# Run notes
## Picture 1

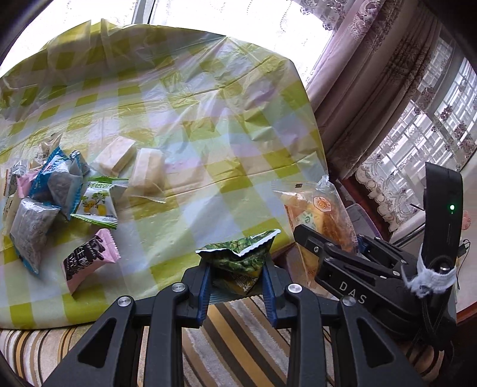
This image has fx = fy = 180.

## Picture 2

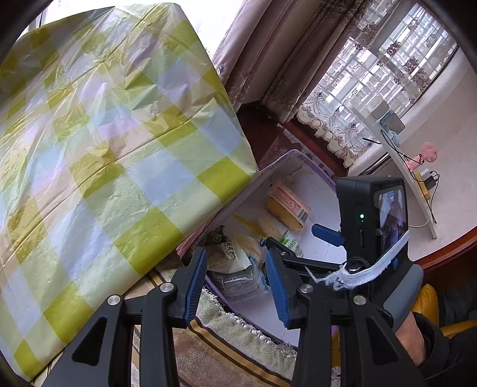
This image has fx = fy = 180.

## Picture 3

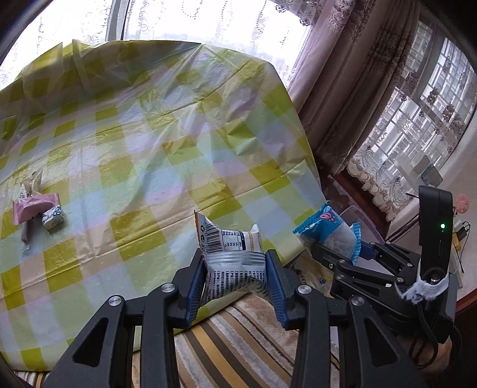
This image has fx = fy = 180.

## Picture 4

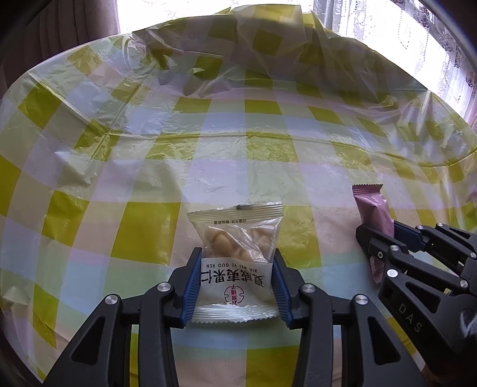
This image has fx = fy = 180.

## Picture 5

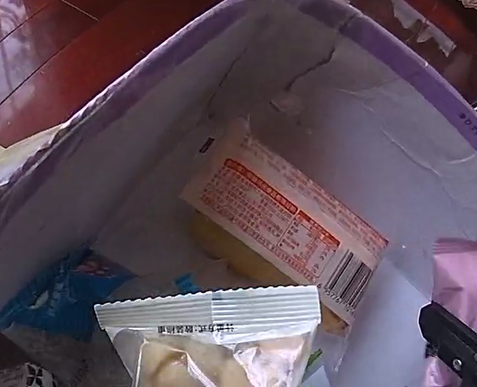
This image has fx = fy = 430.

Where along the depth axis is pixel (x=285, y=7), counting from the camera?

6.6 inches or so.

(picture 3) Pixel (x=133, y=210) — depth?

The depth is 8.0 inches.

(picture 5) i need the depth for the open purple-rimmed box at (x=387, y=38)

6.7 inches or so.

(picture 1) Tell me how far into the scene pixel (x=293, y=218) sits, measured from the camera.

The depth is 6.6 inches.

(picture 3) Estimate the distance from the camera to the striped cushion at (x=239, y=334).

It's roughly 5.3 inches from the lens.

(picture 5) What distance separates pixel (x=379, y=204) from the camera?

Estimated at 9.5 inches.

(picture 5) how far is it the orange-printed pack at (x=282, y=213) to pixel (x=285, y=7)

About 3.6 inches, straight-line.

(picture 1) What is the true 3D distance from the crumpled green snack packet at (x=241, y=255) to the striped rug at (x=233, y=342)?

Somewhere around 3.0 inches.

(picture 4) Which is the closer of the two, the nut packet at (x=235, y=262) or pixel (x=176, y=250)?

It's the nut packet at (x=235, y=262).

